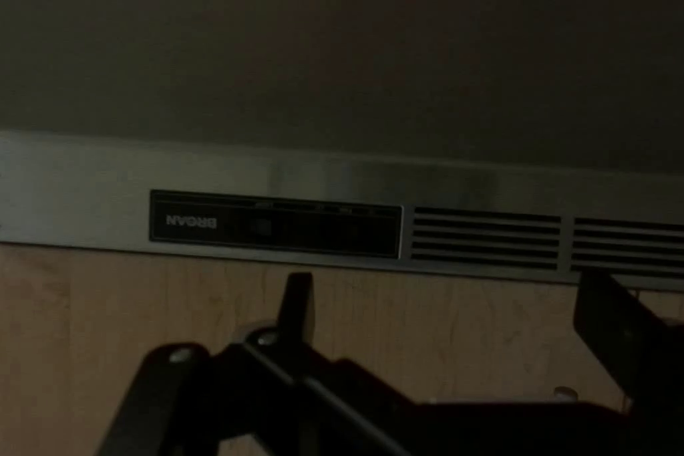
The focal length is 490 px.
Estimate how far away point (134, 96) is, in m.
0.231
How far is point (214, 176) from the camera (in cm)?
27.6
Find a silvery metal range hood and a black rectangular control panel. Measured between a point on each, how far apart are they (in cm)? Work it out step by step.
Silvery metal range hood: at (65, 180), depth ≈ 28.0 cm
Black rectangular control panel: at (276, 224), depth ≈ 27.8 cm
Offset across the image ≈ 12.3 cm
Depth offset = 28.0 - 27.8 = 0.2 cm
Distance = √(offset across the image² + depth offset²) = √(12.3² + 0.2²) = 12.3 cm
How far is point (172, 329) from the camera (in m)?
0.290
